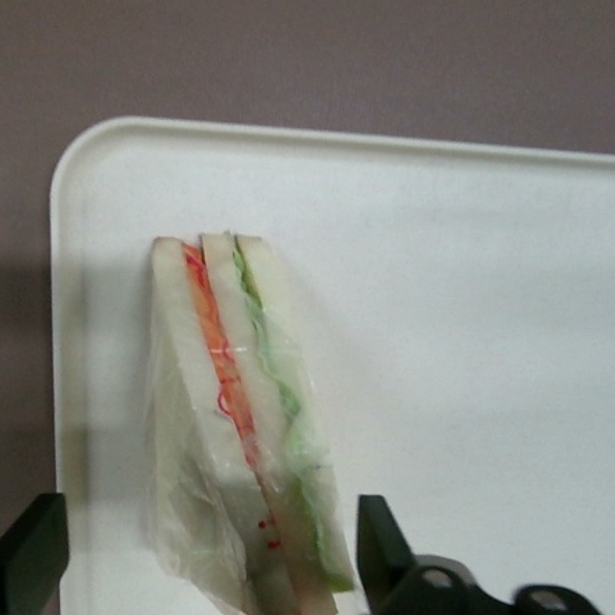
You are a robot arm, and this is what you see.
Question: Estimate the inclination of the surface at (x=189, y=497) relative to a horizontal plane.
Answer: 70°

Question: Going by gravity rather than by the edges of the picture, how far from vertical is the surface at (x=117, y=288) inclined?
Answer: 89°

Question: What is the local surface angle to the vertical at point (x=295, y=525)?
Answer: 71°

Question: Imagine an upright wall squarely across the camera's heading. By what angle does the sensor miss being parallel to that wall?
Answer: 74°

